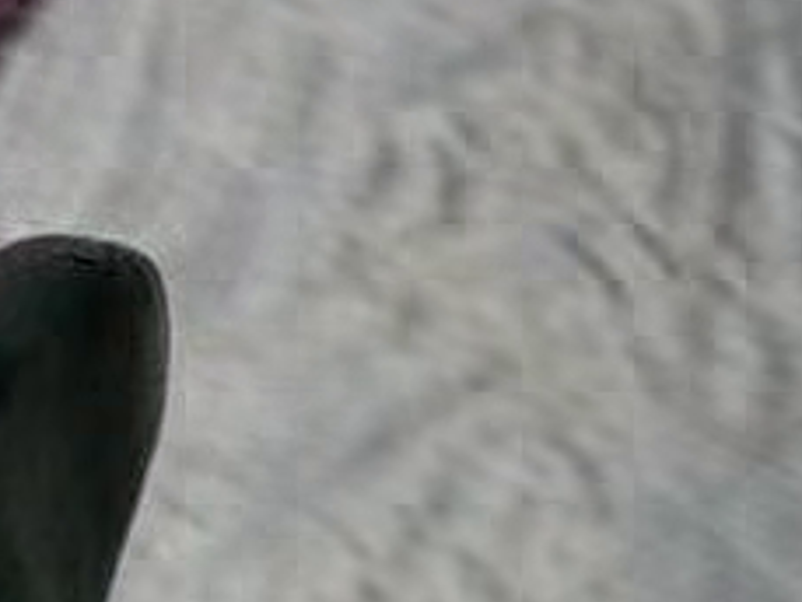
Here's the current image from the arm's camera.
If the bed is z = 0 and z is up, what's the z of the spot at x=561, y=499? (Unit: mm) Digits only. 0
